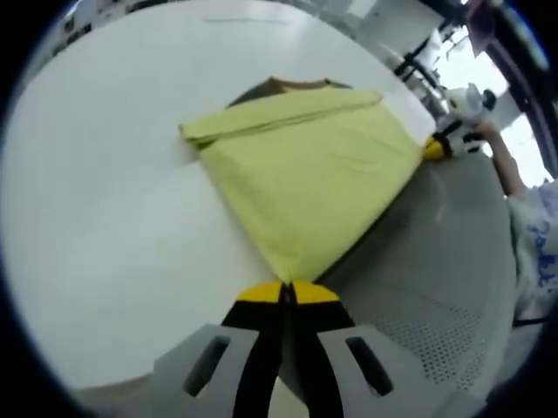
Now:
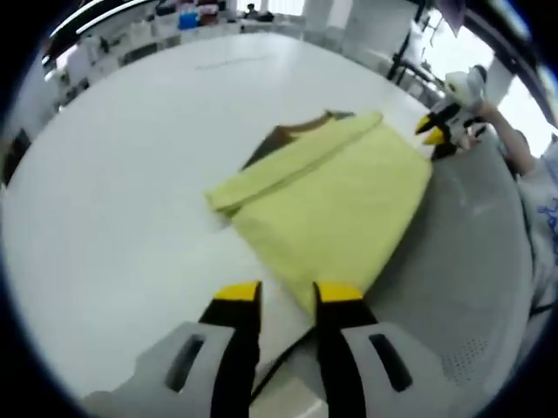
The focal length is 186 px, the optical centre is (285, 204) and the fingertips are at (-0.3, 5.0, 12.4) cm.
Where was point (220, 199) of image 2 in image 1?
[193, 130]
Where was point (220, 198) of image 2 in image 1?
[193, 128]
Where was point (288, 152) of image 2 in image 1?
[276, 101]
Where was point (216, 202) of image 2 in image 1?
[188, 132]
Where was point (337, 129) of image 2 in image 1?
[332, 94]
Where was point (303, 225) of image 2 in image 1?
[279, 174]
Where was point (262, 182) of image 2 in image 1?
[242, 122]
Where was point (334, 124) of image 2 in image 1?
[330, 90]
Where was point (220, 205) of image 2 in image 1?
[191, 135]
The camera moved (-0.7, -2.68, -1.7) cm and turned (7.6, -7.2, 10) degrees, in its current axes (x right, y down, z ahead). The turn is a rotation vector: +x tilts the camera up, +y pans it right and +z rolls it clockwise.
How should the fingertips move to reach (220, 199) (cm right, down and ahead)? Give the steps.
In image 1: (193, 130)
Lens distortion: too large to triangulate
Estimated depth ~ 17.3 cm
Right of the camera ~ -6.3 cm
Down from the camera ~ -0.5 cm
From the fingertips = (right, down, depth) - fingertips = (-6.3, -0.5, 17.3) - (-0.3, 5.0, 12.4) = (-6.0, -5.5, 4.9) cm
Between the fingers? no
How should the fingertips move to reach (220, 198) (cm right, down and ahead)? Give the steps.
In image 1: (193, 128)
Lens distortion: too large to triangulate
Estimated depth ~ 17.4 cm
Right of the camera ~ -6.4 cm
Down from the camera ~ -0.6 cm
From the fingertips = (right, down, depth) - fingertips = (-6.4, -0.6, 17.4) - (-0.3, 5.0, 12.4) = (-6.1, -5.6, 5.0) cm
Between the fingers? no
